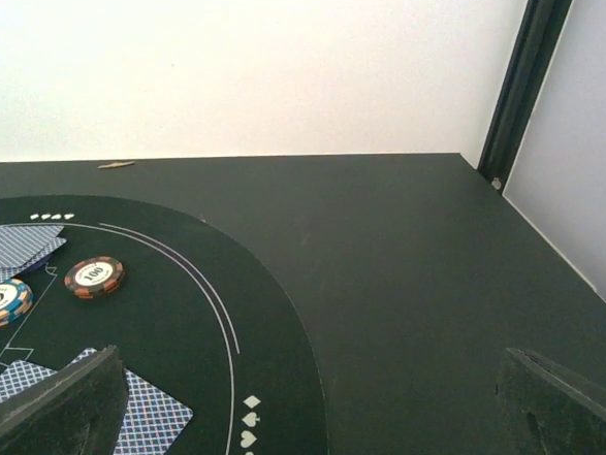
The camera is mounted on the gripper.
Looking at this photo, would you say the point at (583, 1) is nearer to the camera than the point at (40, 139)?
Answer: yes
At what distance from the camera does the point at (162, 84) appear, in cm?
Answer: 43.6cm
Estimate how far from the lens the point at (337, 433) is. Use cm.
Answer: 21.2cm
